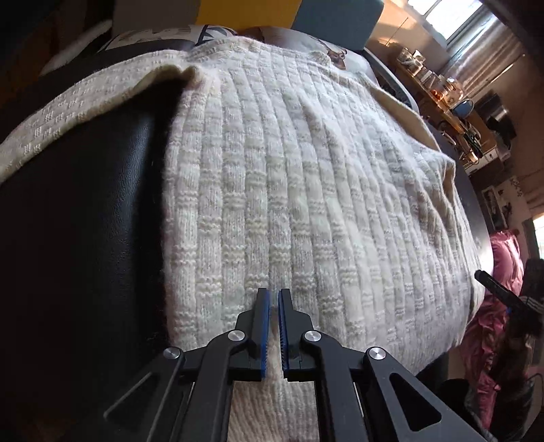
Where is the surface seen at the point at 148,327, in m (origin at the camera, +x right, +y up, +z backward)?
(-0.082, -0.059, -0.113)

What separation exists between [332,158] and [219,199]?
118 millimetres

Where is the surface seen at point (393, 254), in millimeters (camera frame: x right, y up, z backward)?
(117, -16, -178)

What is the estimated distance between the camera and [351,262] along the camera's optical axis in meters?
0.152

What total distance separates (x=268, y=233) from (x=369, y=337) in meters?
0.113

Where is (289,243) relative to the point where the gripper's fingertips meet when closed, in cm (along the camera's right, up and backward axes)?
(1.2, 3.1, -1.2)

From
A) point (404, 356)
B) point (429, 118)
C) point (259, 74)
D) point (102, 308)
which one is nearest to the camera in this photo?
point (102, 308)

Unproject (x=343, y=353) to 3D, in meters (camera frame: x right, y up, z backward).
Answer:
(0.026, -0.042, -0.066)

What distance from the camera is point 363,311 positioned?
0.471ft

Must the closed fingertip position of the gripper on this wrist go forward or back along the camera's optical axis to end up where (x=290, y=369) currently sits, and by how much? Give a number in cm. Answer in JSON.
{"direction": "back", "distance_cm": 6.5}

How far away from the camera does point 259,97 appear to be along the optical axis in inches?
7.39

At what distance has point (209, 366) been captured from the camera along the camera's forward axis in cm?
5.9

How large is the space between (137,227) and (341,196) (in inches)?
6.65

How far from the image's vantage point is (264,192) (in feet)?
0.489

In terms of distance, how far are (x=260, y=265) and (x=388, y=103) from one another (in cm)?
41.9

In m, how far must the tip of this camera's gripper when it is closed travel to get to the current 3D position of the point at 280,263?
0.021

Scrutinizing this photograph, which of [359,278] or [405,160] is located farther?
[405,160]

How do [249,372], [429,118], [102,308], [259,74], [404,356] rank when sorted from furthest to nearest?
[429,118], [259,74], [404,356], [102,308], [249,372]

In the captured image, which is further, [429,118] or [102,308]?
[429,118]

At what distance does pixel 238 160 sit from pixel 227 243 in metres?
0.065

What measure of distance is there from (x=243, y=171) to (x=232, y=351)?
4.76 inches

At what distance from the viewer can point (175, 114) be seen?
0.152m

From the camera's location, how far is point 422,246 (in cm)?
19.9

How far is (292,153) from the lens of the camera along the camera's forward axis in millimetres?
171

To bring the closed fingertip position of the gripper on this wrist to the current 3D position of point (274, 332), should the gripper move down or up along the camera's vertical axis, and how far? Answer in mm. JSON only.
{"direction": "down", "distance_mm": 23}

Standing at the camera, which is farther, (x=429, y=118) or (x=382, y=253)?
(x=429, y=118)

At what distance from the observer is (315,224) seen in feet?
0.502
